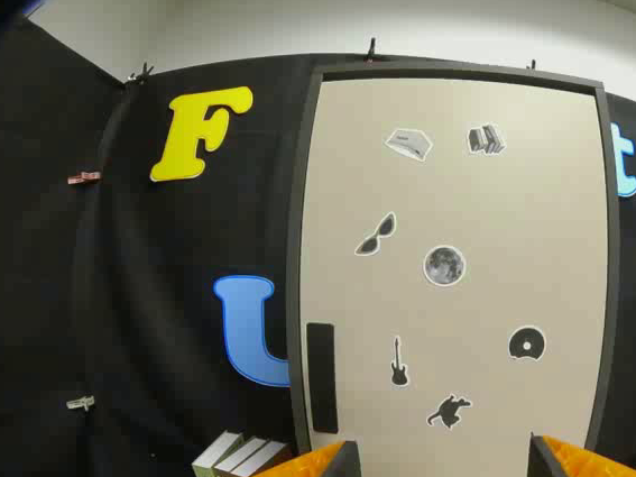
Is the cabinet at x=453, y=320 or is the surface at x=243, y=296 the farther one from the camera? The surface at x=243, y=296
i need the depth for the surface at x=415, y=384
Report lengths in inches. Approx. 14.3 in
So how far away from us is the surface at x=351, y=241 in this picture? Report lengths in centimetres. Approx. 40.4 cm
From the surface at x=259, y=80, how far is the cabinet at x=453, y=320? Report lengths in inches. Approx. 37.1 in
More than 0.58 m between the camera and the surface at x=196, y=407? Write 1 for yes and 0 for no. 1
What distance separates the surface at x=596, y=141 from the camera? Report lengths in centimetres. Approx. 33.4 cm
